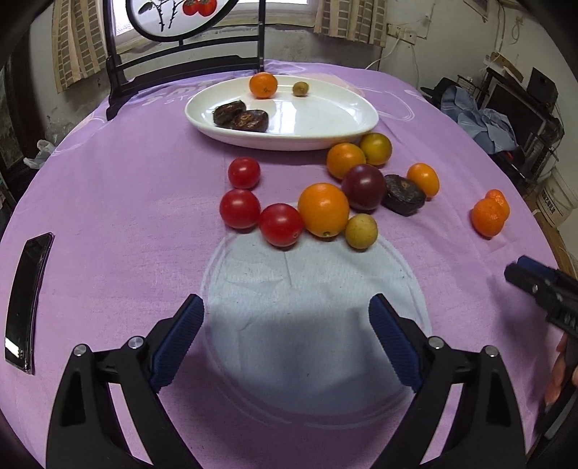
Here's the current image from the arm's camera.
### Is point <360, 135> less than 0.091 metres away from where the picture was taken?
no

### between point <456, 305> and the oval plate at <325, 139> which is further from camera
the oval plate at <325, 139>

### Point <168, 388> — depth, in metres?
0.096 metres

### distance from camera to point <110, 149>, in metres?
0.228 metres

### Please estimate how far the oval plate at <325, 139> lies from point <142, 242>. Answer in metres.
0.180 metres

